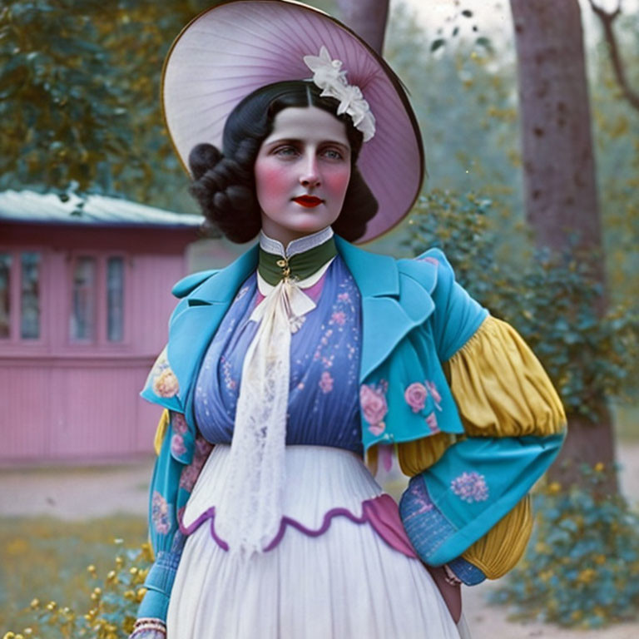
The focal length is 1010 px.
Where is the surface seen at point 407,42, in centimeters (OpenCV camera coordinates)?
(122, -384, 1393)

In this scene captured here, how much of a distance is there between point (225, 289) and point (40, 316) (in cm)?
237

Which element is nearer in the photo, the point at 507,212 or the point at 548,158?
the point at 548,158

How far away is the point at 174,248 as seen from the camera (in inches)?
176

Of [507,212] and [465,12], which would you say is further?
[507,212]

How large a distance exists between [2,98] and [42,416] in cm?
138

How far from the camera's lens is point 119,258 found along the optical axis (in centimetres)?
438

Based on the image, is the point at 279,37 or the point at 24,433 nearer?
the point at 279,37

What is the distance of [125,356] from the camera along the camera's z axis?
4.39 metres

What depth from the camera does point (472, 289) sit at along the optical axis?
4105mm

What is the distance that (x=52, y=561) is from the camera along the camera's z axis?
4.82m

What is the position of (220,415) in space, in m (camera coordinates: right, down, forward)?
(-0.20, 0.19, 2.02)

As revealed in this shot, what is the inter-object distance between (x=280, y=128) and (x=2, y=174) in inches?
113

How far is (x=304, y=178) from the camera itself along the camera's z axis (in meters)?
2.02

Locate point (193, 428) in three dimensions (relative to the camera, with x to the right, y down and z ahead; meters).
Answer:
(-0.27, 0.23, 2.14)

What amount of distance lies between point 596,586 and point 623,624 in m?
0.23

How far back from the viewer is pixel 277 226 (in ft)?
7.00

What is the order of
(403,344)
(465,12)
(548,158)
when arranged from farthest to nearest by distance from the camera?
(548,158) → (465,12) → (403,344)

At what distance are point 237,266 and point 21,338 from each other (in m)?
2.38

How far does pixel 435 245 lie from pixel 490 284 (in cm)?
69

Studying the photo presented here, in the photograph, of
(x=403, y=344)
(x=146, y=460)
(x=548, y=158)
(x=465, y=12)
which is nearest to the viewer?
(x=403, y=344)

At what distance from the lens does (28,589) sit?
15.3ft

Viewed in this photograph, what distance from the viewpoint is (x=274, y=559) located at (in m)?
1.89
